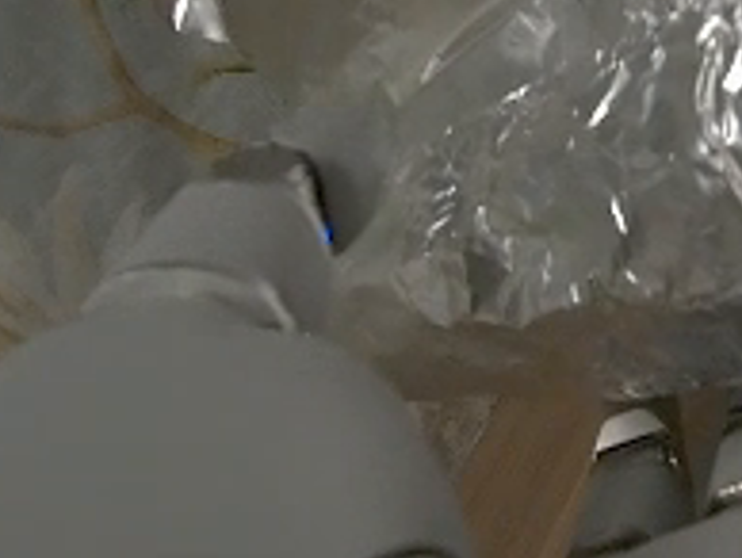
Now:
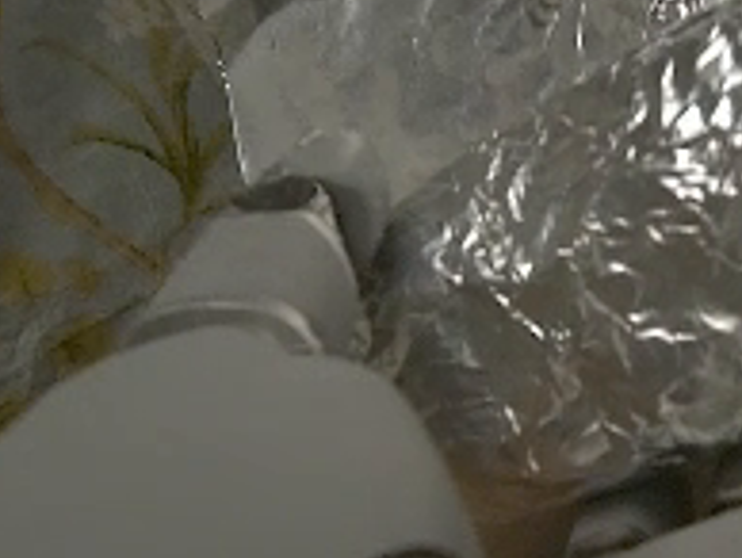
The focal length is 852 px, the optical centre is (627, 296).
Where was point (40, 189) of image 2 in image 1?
[188, 136]
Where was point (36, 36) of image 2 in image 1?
out of view
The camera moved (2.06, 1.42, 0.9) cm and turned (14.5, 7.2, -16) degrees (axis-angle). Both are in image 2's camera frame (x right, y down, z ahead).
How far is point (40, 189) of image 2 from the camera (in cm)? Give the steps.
In image 1: (188, 136)
Lens distortion: small, but non-square pixels can throw off triangulation
Depth ~ 44.0 cm
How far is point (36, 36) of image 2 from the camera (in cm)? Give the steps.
In image 1: out of view, so can't triangulate
Depth ~ 45.6 cm
